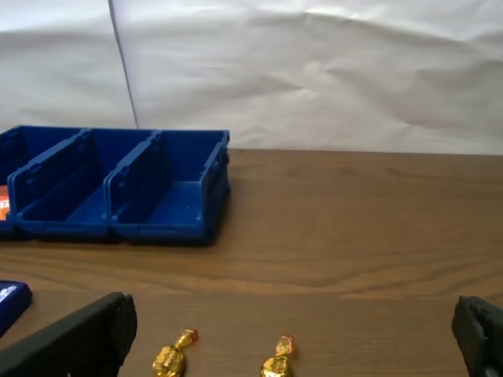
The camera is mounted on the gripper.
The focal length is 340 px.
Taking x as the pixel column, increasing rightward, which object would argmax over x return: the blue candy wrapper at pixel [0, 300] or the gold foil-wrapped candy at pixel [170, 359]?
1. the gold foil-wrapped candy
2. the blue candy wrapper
1. the gold foil-wrapped candy
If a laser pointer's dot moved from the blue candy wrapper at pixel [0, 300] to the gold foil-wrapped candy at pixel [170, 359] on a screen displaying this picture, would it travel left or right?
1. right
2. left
1. right
